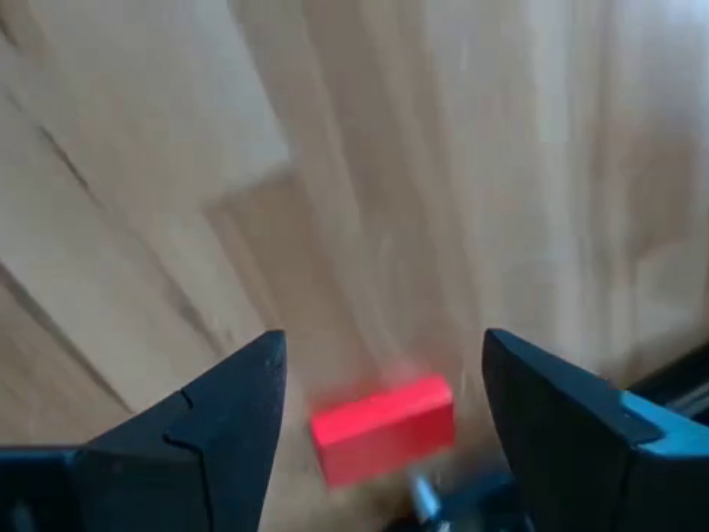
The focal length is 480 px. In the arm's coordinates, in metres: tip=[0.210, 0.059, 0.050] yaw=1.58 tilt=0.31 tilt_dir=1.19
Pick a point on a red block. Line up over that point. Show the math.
Red block: at (383, 426)
Spot straight below the gripper: (320, 237)
Error right in the image ≈ 0.021 m
Error up in the image ≈ -0.081 m
Image right, in the arm's axes = (cos(yaw), sin(yaw)) = (cos(1.58), sin(1.58)) = (-0.009, 1.000)
Image up, in the arm's axes = (-sin(yaw), cos(yaw)) = (-1.000, -0.009)
Move = error right * image right + error up * image up = 0.021 * (-0.009, 1.000) + (-0.081) * (-1.000, -0.009) = (0.081, 0.022) m
Target = tip + move = (0.210, 0.059) + (0.081, 0.022) = (0.291, 0.081) m
Distance to move = sqrt(0.081^2 + 0.022^2) = 0.084 m
Lined up before moving (within 0.02 m)? 0.084 >= 0.02, so no
